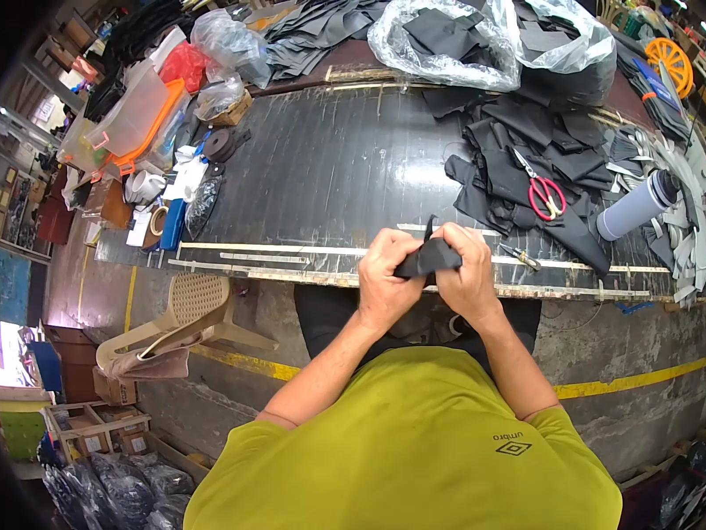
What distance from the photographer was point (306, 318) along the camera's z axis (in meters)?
0.687

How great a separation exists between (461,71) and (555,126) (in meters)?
0.305

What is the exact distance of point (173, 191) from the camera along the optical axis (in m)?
0.713

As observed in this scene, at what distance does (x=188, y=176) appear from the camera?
0.720 m

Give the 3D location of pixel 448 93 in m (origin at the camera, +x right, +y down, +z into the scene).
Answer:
(0.256, -0.486, 0.618)

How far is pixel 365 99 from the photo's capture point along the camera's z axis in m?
0.672

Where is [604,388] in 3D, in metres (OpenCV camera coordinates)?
(1.344, 0.669, 0.865)

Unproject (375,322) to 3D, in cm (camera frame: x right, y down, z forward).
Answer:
(3.1, 7.8, 36.2)

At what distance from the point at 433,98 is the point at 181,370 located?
115.4 cm

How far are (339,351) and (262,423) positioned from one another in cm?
15.6

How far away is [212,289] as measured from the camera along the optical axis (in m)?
1.009

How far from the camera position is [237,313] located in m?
1.464

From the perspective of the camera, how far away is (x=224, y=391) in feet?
4.538

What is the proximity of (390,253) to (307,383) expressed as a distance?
227mm

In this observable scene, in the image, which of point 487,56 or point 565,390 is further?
point 565,390

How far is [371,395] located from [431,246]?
0.658 feet

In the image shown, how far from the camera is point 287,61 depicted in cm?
69.0

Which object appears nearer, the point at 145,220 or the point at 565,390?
the point at 145,220

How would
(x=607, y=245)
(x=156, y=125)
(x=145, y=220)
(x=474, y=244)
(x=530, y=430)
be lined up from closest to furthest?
1. (x=530, y=430)
2. (x=474, y=244)
3. (x=607, y=245)
4. (x=156, y=125)
5. (x=145, y=220)

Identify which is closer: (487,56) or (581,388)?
(487,56)

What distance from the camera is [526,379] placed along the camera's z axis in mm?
308

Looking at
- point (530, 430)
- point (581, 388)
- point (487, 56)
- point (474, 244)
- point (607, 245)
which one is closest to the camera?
point (530, 430)

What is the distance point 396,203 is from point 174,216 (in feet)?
2.056
